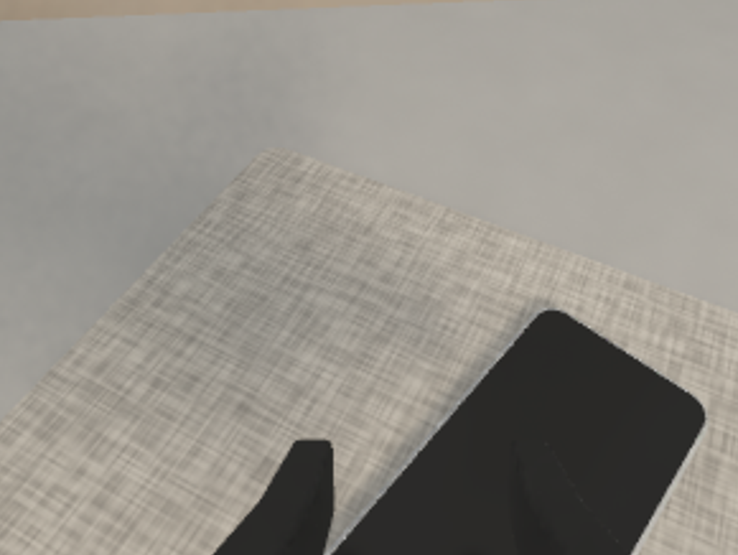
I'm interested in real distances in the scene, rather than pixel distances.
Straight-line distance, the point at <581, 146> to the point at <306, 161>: 15 cm.
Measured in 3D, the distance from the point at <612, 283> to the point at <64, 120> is 29 cm.
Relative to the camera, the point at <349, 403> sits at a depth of 22 cm.
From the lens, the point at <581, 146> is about 31 cm away.
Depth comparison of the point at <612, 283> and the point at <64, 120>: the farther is the point at <64, 120>.
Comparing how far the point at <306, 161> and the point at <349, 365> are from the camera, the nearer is the point at <349, 365>.
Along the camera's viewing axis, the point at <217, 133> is 32 cm out.
